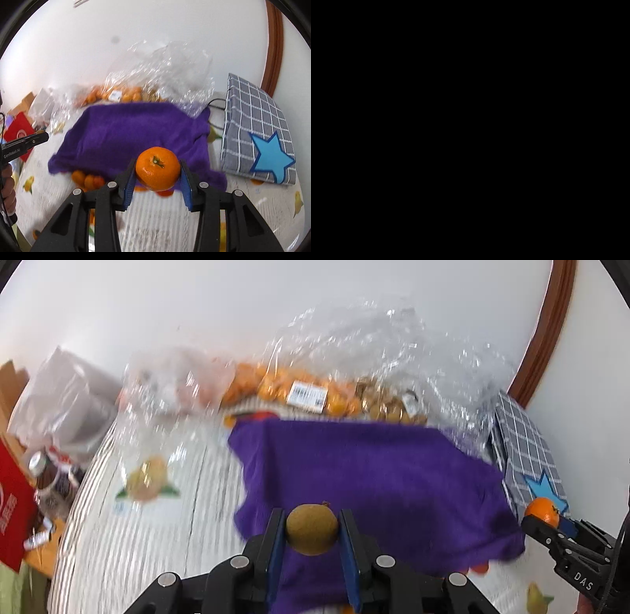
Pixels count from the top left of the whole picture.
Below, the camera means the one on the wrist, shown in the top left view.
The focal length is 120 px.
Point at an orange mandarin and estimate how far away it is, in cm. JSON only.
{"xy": [158, 168], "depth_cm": 10.1}
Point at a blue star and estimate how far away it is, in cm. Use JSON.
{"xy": [260, 139], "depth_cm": 21.3}
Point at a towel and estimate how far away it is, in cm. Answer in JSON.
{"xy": [136, 132], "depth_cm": 28.7}
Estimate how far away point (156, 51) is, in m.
0.359
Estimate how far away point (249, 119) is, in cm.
24.9
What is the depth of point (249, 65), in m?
0.338
